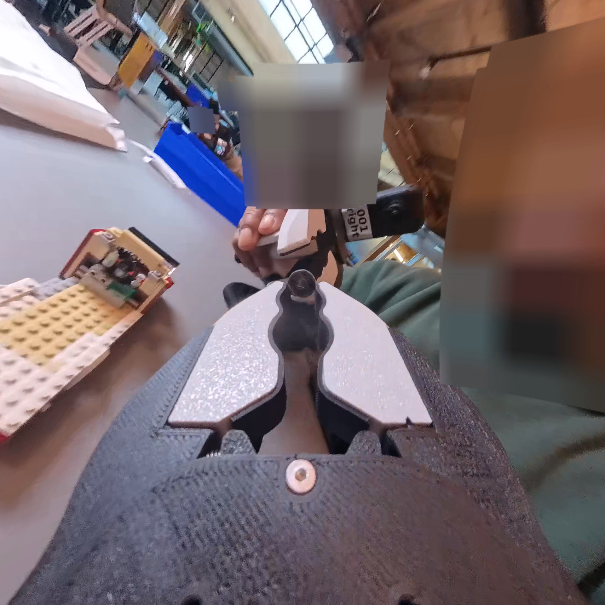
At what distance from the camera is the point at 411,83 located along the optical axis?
3994 millimetres

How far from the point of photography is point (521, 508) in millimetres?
49

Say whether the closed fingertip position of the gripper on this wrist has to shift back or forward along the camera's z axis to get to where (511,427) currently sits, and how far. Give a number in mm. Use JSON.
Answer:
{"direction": "forward", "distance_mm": 127}

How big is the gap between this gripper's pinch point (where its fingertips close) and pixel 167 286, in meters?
0.130

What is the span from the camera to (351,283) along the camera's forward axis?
0.520 m

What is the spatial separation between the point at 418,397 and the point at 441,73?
16.133ft

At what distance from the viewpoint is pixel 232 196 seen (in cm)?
68.6

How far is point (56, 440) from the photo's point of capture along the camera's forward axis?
14.0 centimetres

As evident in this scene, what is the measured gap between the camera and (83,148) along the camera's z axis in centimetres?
36.9

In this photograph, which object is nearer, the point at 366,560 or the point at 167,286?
the point at 366,560

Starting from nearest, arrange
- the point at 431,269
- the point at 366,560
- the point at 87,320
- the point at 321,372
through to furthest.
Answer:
the point at 366,560
the point at 321,372
the point at 87,320
the point at 431,269

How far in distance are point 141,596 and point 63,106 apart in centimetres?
50.9

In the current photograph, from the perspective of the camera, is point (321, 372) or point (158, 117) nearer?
point (321, 372)

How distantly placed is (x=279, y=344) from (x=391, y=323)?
19.0cm

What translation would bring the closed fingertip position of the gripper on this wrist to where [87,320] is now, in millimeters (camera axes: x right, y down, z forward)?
(-151, 22, 35)

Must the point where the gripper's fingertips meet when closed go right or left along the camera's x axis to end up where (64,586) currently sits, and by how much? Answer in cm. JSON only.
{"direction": "left", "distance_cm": 3.5}

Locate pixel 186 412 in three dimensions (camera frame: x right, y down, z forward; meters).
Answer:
(-0.030, 0.028, 0.065)

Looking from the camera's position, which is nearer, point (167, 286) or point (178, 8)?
point (167, 286)

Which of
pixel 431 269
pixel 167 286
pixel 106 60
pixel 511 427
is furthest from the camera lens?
pixel 106 60

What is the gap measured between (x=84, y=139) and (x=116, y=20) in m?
0.685

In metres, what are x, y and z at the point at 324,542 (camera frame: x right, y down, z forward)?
(0.004, 0.039, 0.042)

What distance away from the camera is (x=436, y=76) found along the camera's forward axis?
11.505ft

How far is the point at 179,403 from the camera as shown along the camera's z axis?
67mm

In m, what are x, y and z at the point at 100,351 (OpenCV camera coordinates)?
(-0.132, 0.032, 0.167)

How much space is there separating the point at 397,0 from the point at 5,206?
4982 millimetres

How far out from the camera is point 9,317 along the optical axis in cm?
14.6

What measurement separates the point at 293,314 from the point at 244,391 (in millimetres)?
366
